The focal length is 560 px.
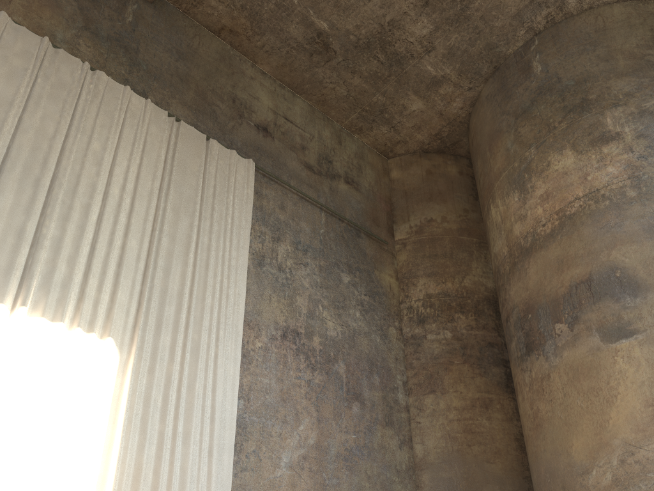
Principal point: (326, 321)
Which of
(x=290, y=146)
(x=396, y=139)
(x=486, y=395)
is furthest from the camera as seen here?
(x=396, y=139)

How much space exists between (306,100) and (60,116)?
20.0 ft

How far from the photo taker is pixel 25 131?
7.21 meters

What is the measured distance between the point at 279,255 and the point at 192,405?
3512 mm

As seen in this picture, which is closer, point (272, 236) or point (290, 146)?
point (272, 236)

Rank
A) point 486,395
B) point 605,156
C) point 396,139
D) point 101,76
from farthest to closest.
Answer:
point 396,139 > point 486,395 > point 605,156 > point 101,76

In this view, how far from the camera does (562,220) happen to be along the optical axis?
30.3 ft

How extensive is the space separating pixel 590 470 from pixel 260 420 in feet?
15.3

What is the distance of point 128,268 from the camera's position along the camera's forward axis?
7.49 meters

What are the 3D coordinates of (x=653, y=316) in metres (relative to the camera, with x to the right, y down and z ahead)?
(4.49, -0.06, 7.71)

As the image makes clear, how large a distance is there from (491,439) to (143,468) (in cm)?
636

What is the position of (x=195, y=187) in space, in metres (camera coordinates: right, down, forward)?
(-2.08, -2.12, 8.91)

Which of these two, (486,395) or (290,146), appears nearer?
(486,395)

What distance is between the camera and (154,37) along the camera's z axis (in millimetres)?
9836

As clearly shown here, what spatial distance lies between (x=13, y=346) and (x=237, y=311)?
10.6 feet

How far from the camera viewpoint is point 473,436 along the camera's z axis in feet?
33.6

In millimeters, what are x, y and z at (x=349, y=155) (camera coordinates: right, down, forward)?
(502, -3774, 12789)

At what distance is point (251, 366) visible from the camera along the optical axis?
8514 millimetres

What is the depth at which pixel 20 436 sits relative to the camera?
5859 mm

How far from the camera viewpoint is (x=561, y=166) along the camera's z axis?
9.60m

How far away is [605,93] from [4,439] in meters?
10.4

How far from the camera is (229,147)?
10.1 meters
